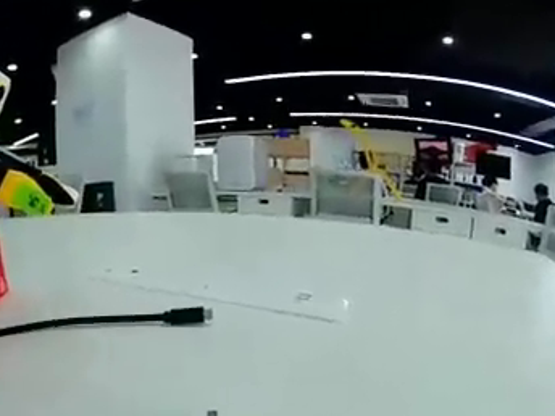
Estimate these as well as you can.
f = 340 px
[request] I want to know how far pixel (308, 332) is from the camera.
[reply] About 22.9 cm.
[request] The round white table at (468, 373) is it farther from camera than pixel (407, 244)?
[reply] No.
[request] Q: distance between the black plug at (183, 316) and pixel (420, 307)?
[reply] About 21.2 cm.
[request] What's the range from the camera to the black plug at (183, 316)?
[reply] About 22.7 cm.
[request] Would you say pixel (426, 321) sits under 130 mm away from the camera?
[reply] No.
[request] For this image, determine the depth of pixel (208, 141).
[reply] About 576.4 cm.
